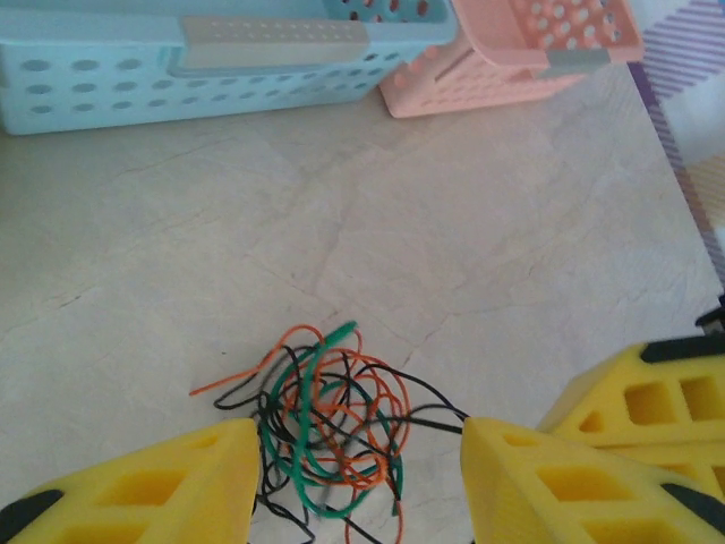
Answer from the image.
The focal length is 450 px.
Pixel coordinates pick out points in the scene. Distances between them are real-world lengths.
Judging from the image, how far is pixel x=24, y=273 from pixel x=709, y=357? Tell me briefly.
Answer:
The 3D distance between pixel x=24, y=273 and pixel x=709, y=357 comes to 9 inches.
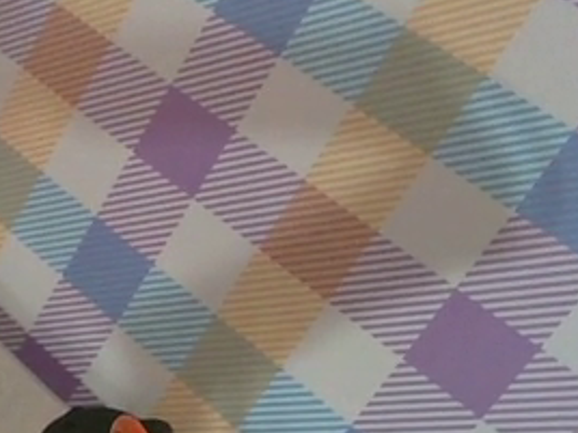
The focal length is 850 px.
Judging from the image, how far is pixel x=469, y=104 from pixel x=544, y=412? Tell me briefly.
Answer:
The 3D distance between pixel x=469, y=104 and pixel x=544, y=412 comes to 11 inches.
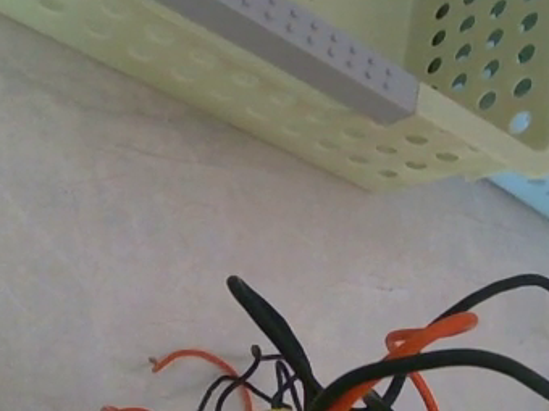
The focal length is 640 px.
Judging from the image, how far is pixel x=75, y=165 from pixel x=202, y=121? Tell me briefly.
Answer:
The 3D distance between pixel x=75, y=165 and pixel x=202, y=121 comes to 2 inches.
